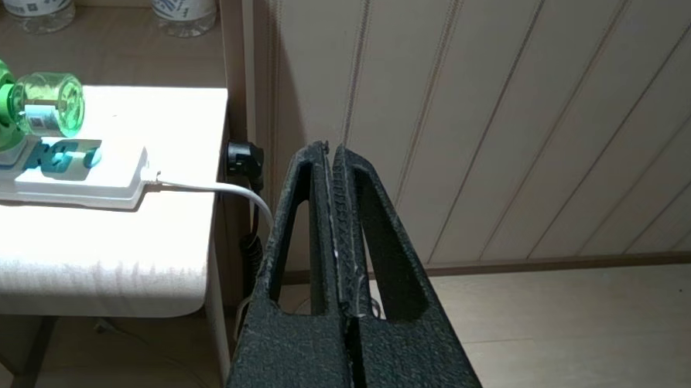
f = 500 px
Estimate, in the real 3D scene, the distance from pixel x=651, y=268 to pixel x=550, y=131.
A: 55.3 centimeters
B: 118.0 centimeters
A
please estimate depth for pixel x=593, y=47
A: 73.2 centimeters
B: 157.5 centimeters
A
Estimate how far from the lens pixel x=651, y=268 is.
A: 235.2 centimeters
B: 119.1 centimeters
B
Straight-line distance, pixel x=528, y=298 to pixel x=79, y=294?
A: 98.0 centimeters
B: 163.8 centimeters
A
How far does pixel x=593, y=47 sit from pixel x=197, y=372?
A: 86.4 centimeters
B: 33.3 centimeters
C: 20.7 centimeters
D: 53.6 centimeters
A
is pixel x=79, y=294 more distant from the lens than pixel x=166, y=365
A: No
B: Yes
A
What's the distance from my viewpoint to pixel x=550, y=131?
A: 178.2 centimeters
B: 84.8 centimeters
B
